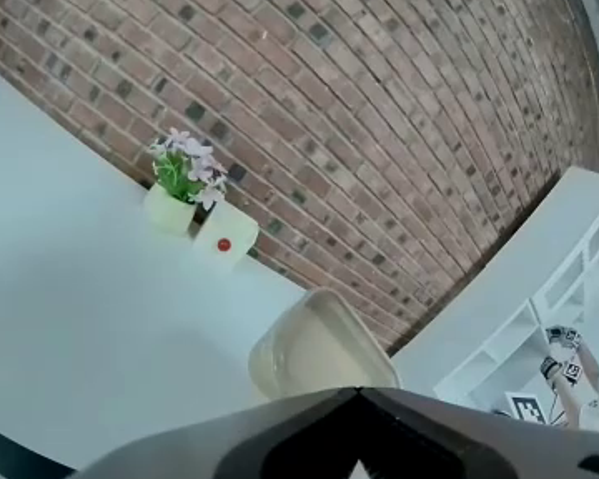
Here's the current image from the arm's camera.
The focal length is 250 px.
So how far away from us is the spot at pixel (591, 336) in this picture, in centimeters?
Looks like 77.9 cm.
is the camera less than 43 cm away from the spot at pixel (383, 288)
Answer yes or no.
no
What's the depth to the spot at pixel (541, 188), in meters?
0.770 m.
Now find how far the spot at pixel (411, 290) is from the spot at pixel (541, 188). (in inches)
Approximately 29.9 in.
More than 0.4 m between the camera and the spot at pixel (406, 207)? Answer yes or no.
yes
